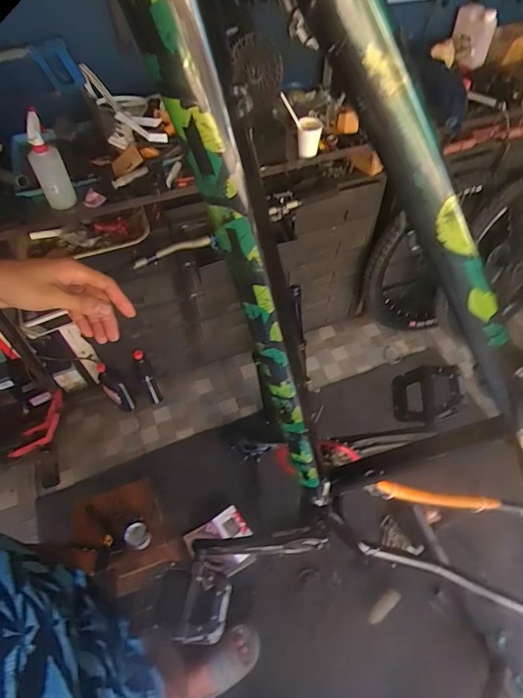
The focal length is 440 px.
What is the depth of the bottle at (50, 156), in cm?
109.4
